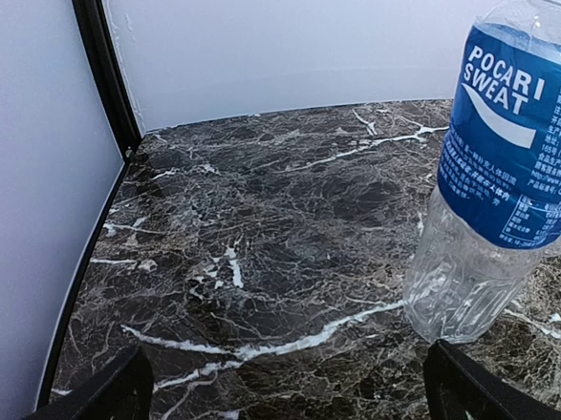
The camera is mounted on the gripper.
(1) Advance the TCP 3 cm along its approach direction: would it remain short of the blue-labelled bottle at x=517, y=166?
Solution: no
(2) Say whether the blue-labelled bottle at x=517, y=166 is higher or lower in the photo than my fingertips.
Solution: The blue-labelled bottle at x=517, y=166 is higher in the photo.
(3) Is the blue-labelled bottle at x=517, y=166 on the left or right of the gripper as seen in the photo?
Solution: Relative to my fingers, the blue-labelled bottle at x=517, y=166 is on my right.
